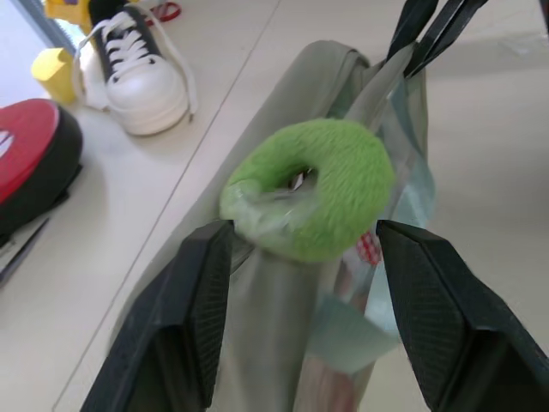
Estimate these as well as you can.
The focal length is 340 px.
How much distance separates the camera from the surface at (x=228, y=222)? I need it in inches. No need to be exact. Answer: The camera is 4in from the surface at (x=228, y=222).
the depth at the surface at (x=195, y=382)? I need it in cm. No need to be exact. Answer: About 7cm.
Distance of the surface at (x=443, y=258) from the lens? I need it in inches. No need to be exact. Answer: Roughly 3in.
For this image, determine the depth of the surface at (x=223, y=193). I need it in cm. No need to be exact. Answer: Somewhere near 12cm.
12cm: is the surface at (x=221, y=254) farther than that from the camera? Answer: No.
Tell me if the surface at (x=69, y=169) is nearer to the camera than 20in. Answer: Yes.
